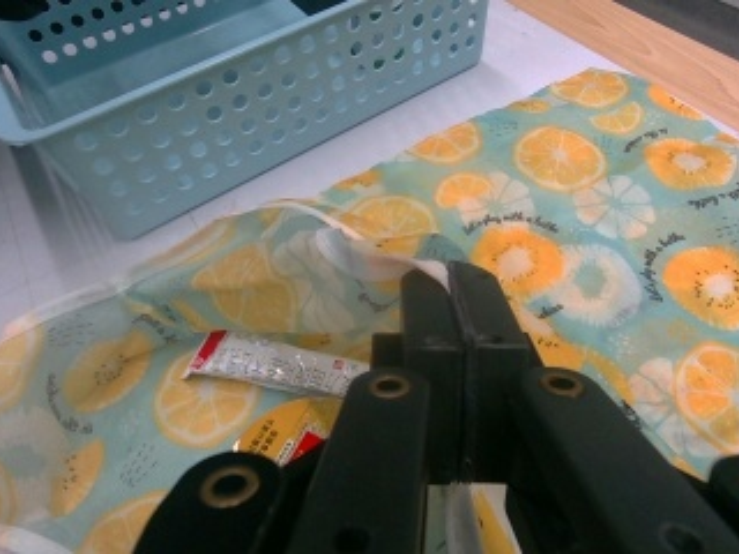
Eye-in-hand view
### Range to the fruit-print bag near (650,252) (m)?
0.245 metres

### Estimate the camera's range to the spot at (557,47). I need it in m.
0.361 metres

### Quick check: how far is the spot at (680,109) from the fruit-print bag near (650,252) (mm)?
114 millimetres

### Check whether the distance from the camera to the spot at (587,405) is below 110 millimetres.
Yep

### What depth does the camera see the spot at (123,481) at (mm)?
212 millimetres

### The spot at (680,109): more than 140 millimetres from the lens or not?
Yep

